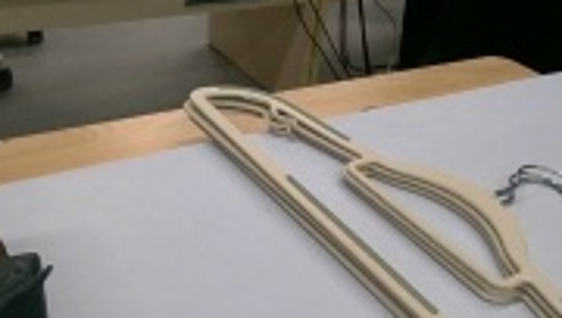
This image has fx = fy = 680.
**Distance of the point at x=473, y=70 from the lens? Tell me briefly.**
75.6 cm, roughly.

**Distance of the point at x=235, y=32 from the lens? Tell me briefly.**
220.4 cm, roughly.

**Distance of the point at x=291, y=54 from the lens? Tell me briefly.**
197.1 cm, roughly.

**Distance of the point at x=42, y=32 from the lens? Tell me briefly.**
229.7 cm, roughly.

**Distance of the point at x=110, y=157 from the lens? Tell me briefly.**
52.4 cm, roughly.

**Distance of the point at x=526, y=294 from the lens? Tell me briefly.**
39.8 cm, roughly.

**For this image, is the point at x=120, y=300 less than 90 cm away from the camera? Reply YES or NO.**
YES

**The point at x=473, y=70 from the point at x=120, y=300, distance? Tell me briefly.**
~52.3 cm

